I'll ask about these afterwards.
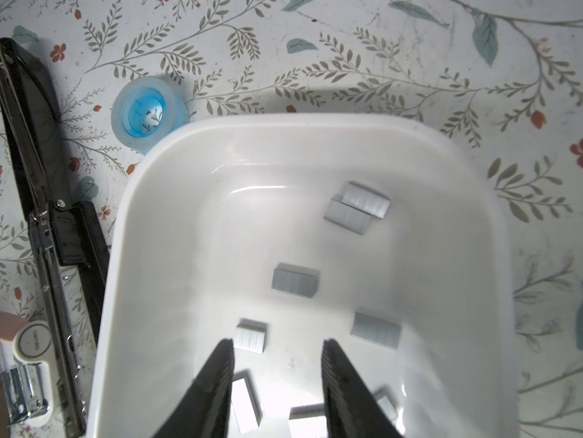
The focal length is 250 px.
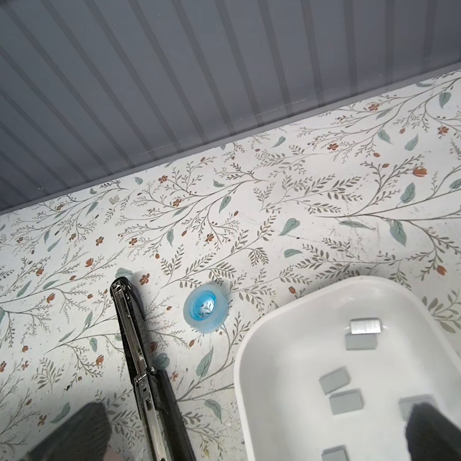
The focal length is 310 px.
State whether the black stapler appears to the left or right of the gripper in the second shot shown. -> left
